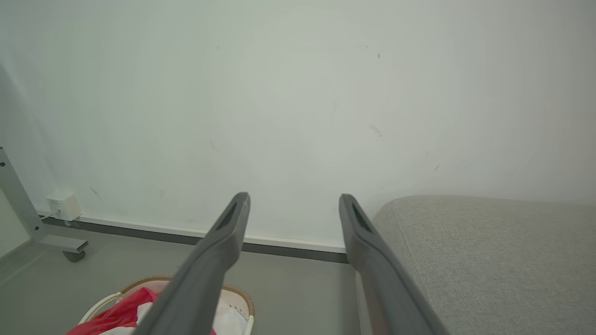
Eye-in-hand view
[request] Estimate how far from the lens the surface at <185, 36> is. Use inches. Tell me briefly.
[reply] Measured from the camera, the surface at <185, 36> is 19.9 inches away.
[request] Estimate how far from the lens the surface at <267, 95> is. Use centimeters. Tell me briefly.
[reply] The distance between the lens and the surface at <267, 95> is 54.0 centimeters.
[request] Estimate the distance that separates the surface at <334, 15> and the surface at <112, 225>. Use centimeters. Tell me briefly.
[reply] The surface at <334, 15> and the surface at <112, 225> are 96.9 centimeters apart.
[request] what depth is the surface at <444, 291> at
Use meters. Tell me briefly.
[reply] The surface at <444, 291> has a depth from the camera of 0.262 meters.
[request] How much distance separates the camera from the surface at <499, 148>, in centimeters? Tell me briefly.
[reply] Looking through the camera, the surface at <499, 148> is about 51.1 centimeters away.
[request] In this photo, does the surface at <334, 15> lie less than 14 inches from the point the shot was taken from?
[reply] nope
